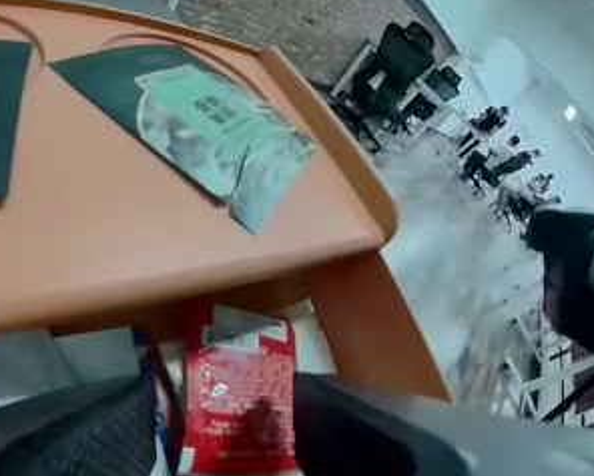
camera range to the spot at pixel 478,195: 186 in
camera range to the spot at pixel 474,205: 164 in
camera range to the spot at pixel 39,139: 2 in
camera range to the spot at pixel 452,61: 150 in
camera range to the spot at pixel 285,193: 4 in
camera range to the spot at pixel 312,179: 5 in
